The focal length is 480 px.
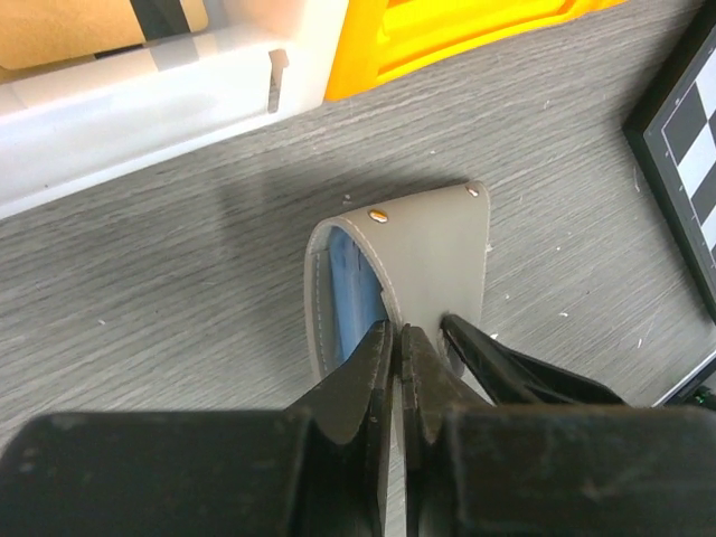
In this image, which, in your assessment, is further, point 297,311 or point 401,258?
point 297,311

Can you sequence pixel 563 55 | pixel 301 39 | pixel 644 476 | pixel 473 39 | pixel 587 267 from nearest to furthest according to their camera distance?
pixel 644 476
pixel 301 39
pixel 473 39
pixel 563 55
pixel 587 267

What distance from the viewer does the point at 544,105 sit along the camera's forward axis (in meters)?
0.23

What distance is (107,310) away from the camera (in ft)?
0.54

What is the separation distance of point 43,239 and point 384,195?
119mm

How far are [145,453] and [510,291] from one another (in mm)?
255

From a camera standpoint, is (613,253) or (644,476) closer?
(644,476)

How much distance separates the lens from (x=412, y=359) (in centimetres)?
10.6

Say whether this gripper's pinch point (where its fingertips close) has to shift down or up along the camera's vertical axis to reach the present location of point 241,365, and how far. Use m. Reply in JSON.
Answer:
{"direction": "down", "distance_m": 0.020}

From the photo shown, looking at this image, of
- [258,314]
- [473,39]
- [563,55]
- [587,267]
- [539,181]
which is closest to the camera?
[473,39]

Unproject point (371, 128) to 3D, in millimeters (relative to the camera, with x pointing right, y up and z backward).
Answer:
(6, 55, -190)

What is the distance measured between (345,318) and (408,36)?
0.10m

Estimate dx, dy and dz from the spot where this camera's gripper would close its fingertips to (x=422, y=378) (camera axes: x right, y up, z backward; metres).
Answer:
(0.001, -0.002, 0.059)

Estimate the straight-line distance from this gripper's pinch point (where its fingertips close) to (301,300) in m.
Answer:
0.06

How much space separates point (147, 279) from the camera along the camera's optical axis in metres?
0.17

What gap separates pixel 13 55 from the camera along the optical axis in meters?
0.13

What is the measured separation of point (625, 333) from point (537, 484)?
381 mm

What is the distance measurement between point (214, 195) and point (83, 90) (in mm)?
65

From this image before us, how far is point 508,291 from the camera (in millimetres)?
266

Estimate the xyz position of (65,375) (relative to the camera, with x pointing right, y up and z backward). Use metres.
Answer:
(-0.095, -0.035, -0.166)

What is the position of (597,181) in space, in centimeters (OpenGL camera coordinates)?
(14.3, 5.1, -27.4)

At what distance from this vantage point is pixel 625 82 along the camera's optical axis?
0.842 feet

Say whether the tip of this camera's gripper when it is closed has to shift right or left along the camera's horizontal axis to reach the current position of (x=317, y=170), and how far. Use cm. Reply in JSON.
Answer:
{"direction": "left", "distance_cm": 2.6}

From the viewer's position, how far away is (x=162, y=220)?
16.4 cm

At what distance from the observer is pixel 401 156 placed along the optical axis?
201 millimetres

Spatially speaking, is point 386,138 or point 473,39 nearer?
point 473,39

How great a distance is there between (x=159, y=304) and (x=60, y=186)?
0.207ft
